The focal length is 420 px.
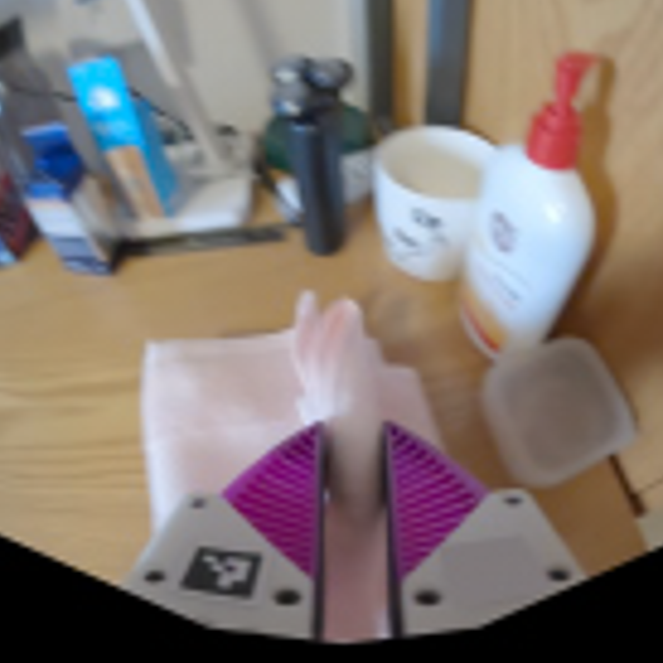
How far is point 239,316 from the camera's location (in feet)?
1.082

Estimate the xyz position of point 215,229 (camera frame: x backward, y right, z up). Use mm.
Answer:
(-380, -110, 93)

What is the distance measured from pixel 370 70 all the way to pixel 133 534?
53.3 centimetres

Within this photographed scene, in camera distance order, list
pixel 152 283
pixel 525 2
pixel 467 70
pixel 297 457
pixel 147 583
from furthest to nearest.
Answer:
pixel 152 283 > pixel 467 70 > pixel 525 2 > pixel 297 457 > pixel 147 583

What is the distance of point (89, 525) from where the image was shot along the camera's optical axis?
238 mm

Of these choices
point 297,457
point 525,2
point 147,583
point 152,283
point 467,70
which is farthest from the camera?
point 152,283

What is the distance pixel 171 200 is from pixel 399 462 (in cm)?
32.3

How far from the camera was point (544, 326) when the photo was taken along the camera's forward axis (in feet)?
0.757

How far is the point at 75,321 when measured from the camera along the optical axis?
1.113 feet

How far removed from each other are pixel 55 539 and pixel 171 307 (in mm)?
224

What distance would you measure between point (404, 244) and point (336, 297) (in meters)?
0.068

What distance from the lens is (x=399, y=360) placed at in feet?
0.973

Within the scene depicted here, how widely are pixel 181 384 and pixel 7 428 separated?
20.9 cm

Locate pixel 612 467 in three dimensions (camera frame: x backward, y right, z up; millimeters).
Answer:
(-234, 190, -103)

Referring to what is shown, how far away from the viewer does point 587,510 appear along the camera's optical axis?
0.219m

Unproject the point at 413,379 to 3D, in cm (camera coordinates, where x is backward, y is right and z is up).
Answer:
(-26.2, 5.1, -3.1)

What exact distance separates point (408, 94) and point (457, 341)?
0.973ft

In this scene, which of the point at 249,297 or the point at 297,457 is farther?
the point at 249,297

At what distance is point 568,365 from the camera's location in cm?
23.5

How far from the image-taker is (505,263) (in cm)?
21.9

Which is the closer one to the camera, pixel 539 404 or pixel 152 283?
pixel 539 404

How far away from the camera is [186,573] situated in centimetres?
7.8

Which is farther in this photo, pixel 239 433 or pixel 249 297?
pixel 249 297
